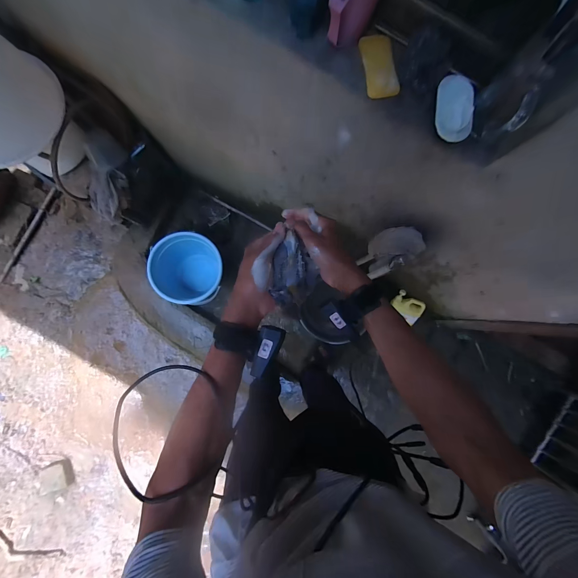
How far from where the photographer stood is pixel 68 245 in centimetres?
151.2

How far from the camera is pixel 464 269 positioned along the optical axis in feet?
2.629

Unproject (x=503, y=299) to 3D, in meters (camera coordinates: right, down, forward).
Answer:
(0.729, 0.037, 0.919)

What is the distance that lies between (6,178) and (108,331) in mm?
929

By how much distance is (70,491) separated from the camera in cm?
131.6

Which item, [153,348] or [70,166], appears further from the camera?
[153,348]

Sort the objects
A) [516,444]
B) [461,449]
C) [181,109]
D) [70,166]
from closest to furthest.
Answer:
[461,449], [181,109], [70,166], [516,444]

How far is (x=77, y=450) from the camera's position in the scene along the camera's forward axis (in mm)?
1361

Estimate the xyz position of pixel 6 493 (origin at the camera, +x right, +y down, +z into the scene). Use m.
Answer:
(-1.357, 0.981, 1.300)

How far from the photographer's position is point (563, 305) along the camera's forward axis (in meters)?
0.727

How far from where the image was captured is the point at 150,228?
1381 mm

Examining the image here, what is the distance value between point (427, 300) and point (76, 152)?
1554 millimetres

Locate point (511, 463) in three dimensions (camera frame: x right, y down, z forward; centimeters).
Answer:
(107.8, 84.5, 131.0)

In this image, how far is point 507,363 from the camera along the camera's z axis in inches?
54.58

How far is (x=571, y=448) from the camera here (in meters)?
1.235

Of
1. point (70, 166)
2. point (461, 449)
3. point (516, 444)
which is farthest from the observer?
point (516, 444)

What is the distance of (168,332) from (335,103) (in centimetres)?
124.0

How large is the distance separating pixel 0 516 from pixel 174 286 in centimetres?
135.9

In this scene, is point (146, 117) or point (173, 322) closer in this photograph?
point (146, 117)

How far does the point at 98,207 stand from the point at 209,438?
3.717 feet

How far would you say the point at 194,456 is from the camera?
0.307 meters

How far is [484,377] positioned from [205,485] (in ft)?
5.204

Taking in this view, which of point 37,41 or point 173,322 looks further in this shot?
point 173,322
